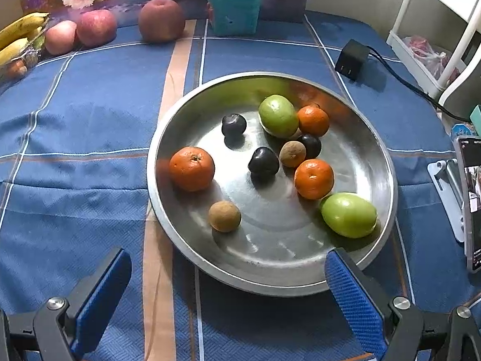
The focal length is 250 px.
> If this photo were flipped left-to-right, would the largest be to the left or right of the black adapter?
right
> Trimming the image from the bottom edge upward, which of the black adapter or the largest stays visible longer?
the black adapter
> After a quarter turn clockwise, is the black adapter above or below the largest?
below
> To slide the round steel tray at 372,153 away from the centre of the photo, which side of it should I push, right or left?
left
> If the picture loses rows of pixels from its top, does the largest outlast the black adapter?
yes
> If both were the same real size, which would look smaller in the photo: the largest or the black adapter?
the black adapter
